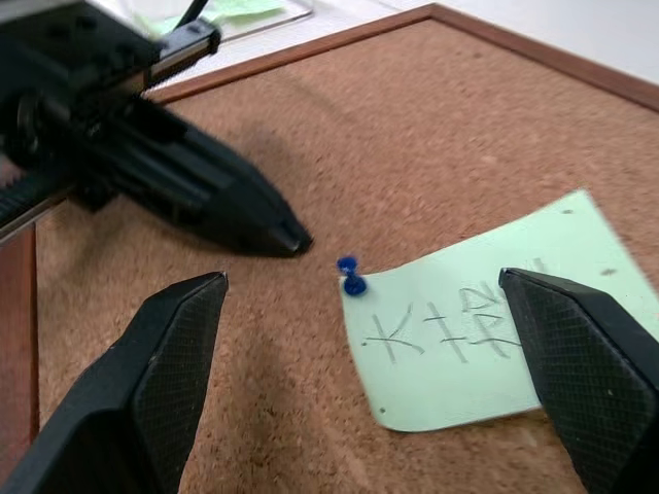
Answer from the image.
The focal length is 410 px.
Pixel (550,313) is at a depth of 3.2 inches.
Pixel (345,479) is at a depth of 3.7 inches.
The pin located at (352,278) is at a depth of 5.0 inches.
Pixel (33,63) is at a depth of 4.4 inches.
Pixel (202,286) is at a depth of 3.4 inches.
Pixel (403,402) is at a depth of 4.1 inches.
